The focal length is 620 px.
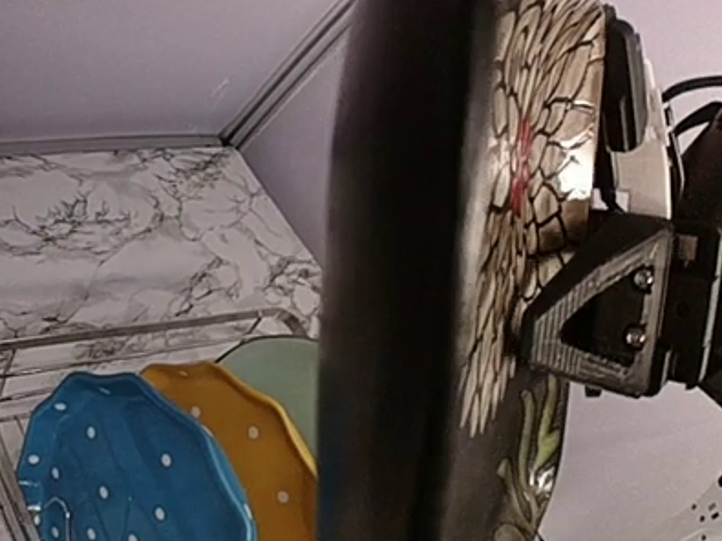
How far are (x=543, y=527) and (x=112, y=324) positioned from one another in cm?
66.4

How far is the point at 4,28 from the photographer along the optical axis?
1.504 feet

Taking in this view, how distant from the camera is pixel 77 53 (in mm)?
556

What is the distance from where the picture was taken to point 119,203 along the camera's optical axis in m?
0.649

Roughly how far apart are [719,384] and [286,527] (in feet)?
0.845

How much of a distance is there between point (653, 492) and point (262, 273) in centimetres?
60.1

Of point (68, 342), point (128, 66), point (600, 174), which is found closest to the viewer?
point (600, 174)

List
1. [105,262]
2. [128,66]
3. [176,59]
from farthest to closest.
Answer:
[176,59], [128,66], [105,262]

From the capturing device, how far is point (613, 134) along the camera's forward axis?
0.695 ft

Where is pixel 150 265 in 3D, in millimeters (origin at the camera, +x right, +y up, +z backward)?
(-222, 5, -627)

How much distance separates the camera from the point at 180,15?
617 mm

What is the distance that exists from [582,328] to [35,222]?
52.7 centimetres

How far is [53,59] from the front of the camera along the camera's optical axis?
1.765 ft

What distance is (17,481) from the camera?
0.353m

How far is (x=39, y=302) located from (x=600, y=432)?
2.269 feet

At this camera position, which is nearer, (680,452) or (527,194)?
(527,194)

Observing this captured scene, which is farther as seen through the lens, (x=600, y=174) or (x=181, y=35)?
(x=181, y=35)

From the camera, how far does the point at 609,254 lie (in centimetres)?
18.6

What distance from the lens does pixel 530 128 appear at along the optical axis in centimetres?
15.9

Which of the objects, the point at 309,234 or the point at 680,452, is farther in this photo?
the point at 309,234

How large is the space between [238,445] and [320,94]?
2.024 feet

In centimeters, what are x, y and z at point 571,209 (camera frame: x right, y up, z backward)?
(6.7, 1.9, -18.8)

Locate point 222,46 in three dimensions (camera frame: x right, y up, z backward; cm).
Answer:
(-17.2, 27.8, -72.1)
